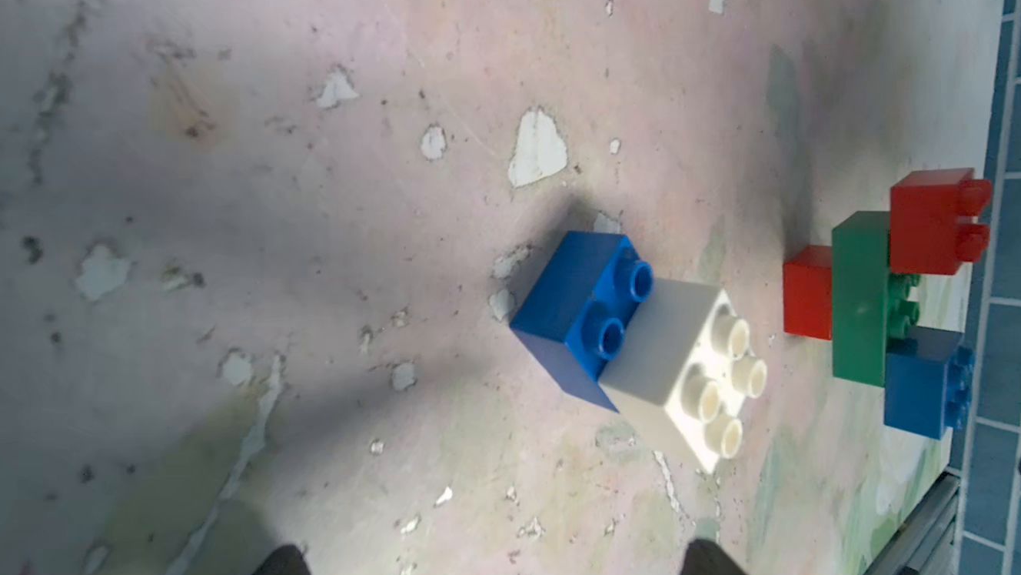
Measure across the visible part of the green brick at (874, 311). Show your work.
Actual size ≈ 6.7 cm
Edges: (874, 385), (876, 212)
Apparent size = √((876 − 874)² + (385 − 212)²) = 173 px
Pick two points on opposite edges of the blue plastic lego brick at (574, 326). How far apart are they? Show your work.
Actual size ≈ 3.8 cm
Edges: (558, 383), (603, 233)
Apparent size = √((603 − 558)² + (383 − 233)²) = 157 px
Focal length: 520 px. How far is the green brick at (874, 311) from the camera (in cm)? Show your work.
Depth = focal length × actual size ÷ apparent size = 520 × 6.7 ÷ 173 = 20.1 cm
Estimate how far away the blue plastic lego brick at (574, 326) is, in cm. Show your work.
Depth = focal length × actual size ÷ apparent size = 520 × 3.8 ÷ 157 = 12.6 cm
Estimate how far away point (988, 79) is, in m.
0.479
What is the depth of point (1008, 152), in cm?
54.1
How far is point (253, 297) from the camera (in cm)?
9.1
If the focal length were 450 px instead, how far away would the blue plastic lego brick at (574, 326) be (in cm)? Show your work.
Depth = focal length × actual size ÷ apparent size = 450 × 3.8 ÷ 157 = 10.9 cm
